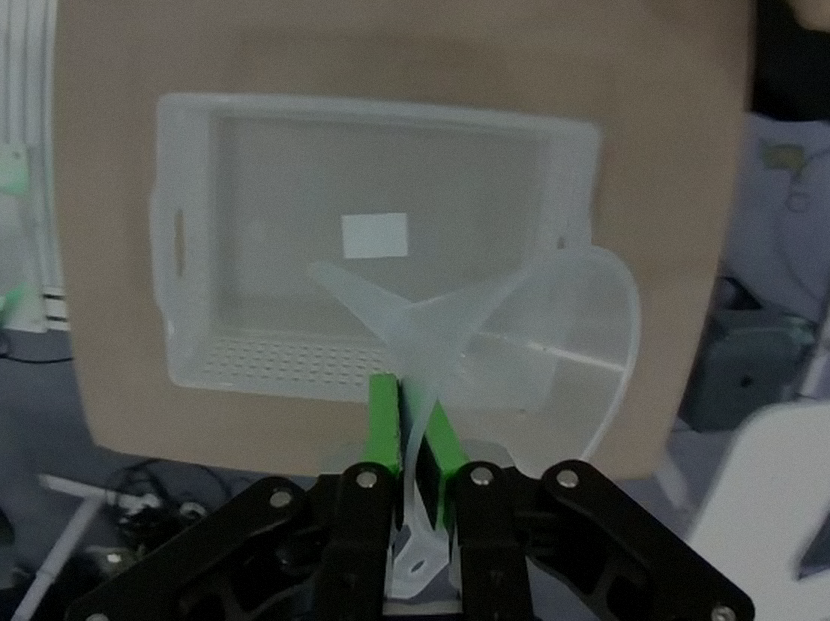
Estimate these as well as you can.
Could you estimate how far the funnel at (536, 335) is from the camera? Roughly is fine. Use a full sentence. Measured from the camera, the funnel at (536, 335) is 181 mm away.
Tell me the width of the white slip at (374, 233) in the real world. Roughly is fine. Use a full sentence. From the image, the width of the white slip at (374, 233) is estimated at 35 mm.
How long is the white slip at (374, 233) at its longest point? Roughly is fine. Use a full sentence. Along its longest axis, the white slip at (374, 233) measures 51 mm.
